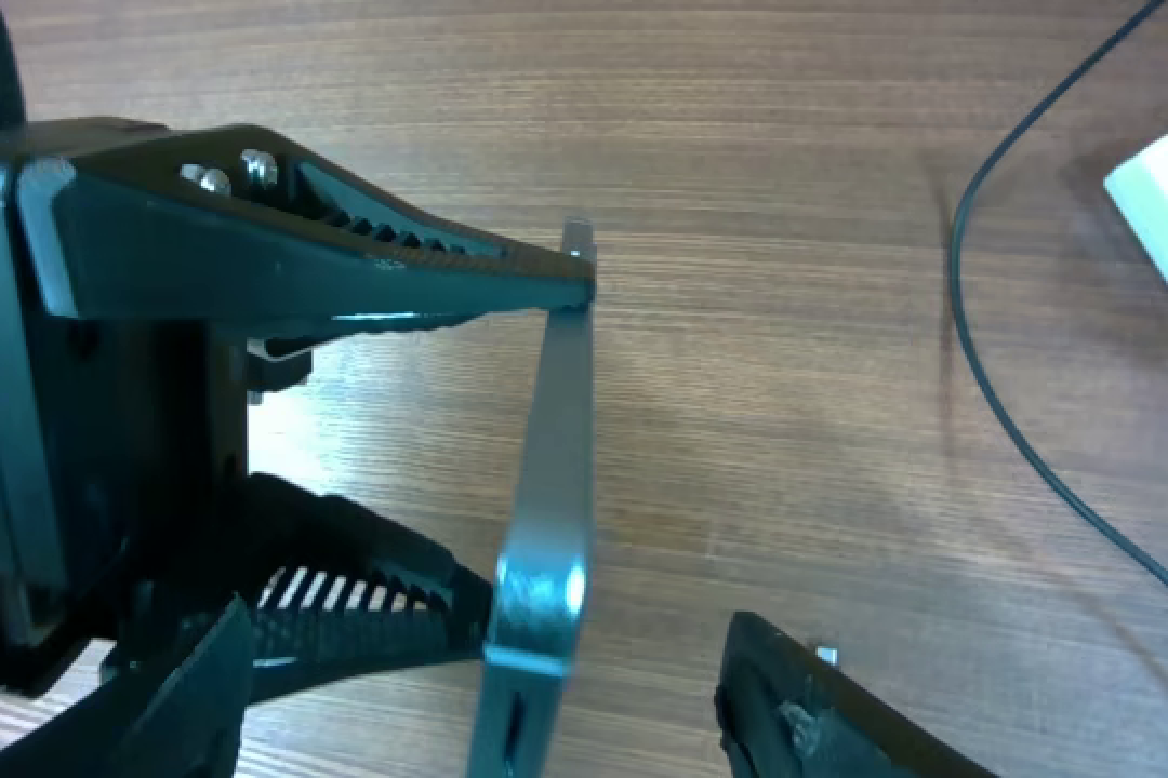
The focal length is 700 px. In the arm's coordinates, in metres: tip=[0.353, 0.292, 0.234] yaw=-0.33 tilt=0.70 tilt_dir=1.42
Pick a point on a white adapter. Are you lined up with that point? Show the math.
White adapter: at (1145, 184)
Going straight down, the gripper lands at: (563, 595)
Offset right in the picture: about 0.261 m
Offset up in the picture: about 0.178 m
Picture right, in the arm's axes = (cos(yaw), sin(yaw)) = (cos(-0.33), sin(-0.33)) = (0.946, -0.324)
Picture up, in the arm's axes = (-sin(yaw), cos(yaw)) = (0.324, 0.946)
Move = offset right * picture right + offset up * picture up = 0.261 * (0.946, -0.324) + 0.178 * (0.324, 0.946) = (0.305, 0.084) m
Goal = tip + move = (0.353, 0.292) + (0.305, 0.084) = (0.658, 0.376) m
Distance to move = sqrt(0.305^2 + 0.084^2) = 0.316 m
Lined up (within 0.02 m)? 0.316 >= 0.02, so no
